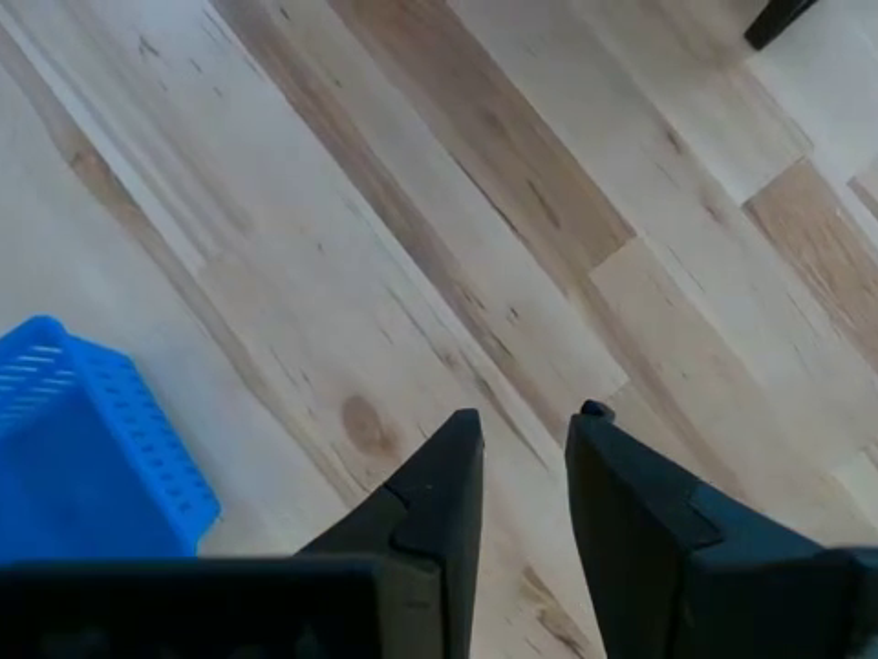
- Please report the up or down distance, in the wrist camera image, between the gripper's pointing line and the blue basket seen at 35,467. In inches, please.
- Down by 4.0 in
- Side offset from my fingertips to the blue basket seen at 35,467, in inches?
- Left by 8.6 in
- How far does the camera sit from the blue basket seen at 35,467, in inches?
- 10.9 in
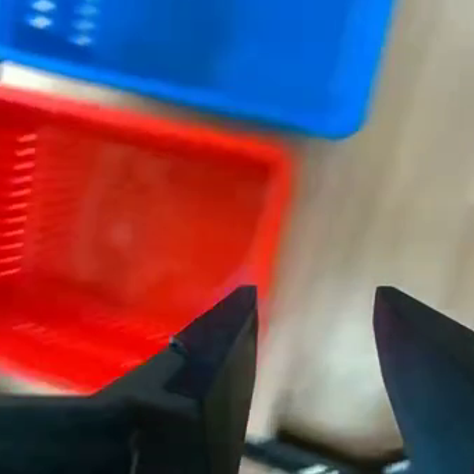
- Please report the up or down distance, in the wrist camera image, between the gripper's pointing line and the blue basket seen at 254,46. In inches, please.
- Up by 2.6 in
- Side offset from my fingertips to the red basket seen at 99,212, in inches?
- Left by 4.8 in
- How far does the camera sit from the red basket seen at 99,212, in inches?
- 10.7 in
